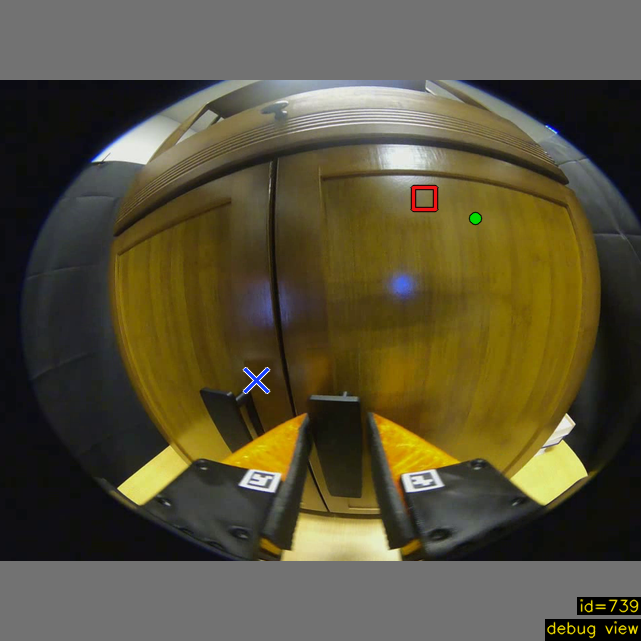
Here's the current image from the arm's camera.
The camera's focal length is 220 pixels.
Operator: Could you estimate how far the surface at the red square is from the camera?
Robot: 9.6 cm.
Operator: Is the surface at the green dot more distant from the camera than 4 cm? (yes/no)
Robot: Yes.
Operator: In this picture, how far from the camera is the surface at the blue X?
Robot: 14.9 cm.
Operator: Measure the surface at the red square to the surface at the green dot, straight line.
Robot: 3.5 cm.
